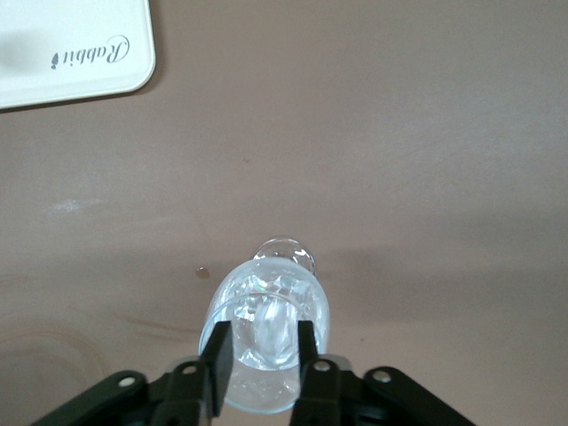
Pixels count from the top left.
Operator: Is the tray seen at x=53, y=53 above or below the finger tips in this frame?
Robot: above
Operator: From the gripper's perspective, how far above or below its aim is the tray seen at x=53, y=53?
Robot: 8.2 inches up
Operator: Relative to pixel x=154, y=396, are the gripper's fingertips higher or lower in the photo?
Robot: higher
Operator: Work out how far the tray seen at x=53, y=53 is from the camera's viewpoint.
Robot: 14.4 inches
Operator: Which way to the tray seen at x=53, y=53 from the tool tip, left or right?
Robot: left
